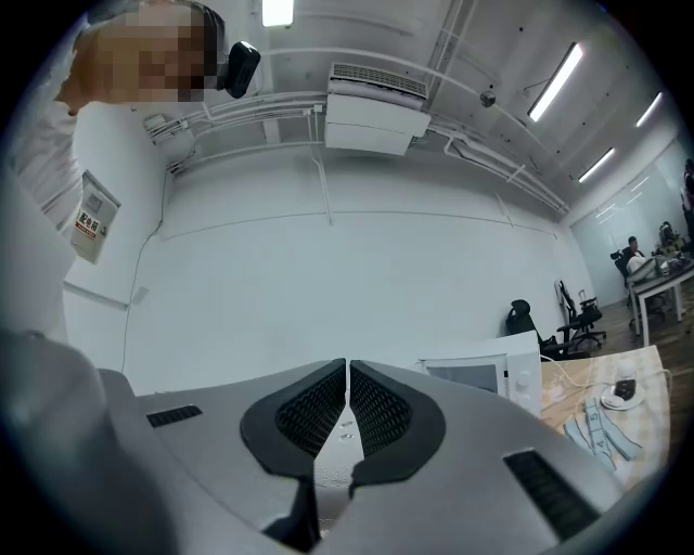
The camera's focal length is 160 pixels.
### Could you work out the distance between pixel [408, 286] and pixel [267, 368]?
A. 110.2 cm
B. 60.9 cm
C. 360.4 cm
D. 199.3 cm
A. 110.2 cm

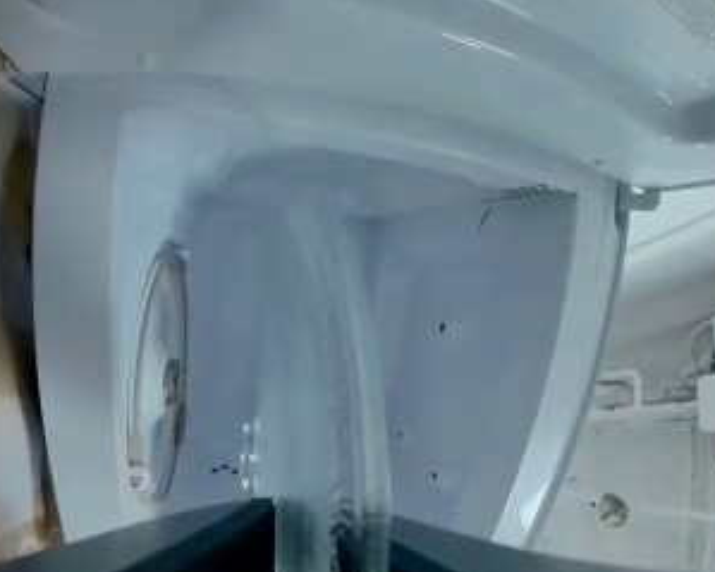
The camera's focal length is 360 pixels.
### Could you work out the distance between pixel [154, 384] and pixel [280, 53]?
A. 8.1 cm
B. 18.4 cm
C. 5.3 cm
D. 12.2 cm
B. 18.4 cm

